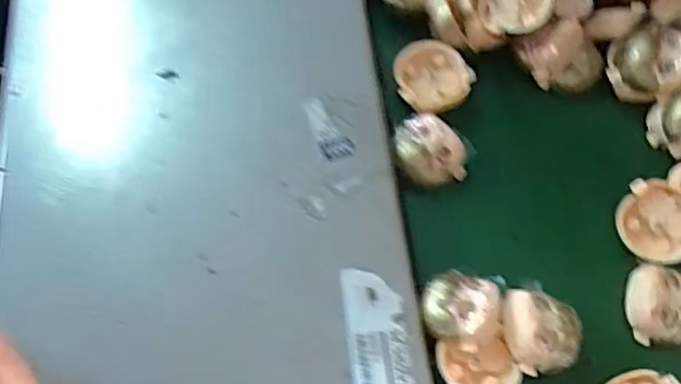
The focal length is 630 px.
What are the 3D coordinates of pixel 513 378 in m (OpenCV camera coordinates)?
(0.097, 0.105, 0.357)

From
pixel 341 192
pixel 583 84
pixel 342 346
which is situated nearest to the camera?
pixel 342 346

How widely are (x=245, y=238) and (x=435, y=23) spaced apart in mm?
204

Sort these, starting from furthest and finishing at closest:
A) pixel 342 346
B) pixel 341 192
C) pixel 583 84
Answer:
pixel 583 84 → pixel 341 192 → pixel 342 346

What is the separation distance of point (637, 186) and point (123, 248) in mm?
314

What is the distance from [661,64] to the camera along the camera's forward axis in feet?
1.39

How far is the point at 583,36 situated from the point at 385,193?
7.41 inches

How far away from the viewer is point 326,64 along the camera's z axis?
1.408 ft

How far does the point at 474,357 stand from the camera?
362mm

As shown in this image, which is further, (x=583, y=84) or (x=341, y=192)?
(x=583, y=84)

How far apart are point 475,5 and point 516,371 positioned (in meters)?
0.24

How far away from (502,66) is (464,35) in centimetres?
4.0

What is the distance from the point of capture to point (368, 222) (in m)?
0.38

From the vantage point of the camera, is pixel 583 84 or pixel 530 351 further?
pixel 583 84

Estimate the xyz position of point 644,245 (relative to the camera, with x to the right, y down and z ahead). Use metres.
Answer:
(0.192, 0.034, 0.401)

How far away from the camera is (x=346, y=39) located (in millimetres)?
440

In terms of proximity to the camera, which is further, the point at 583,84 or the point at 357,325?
the point at 583,84

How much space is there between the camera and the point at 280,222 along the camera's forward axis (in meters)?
0.38

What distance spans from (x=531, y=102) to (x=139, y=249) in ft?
0.94

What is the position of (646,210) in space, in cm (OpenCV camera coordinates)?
(19.2, 1.2, 39.7)

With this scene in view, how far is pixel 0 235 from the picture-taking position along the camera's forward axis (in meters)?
0.38

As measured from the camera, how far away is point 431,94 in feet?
1.40

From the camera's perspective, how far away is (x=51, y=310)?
0.36 meters
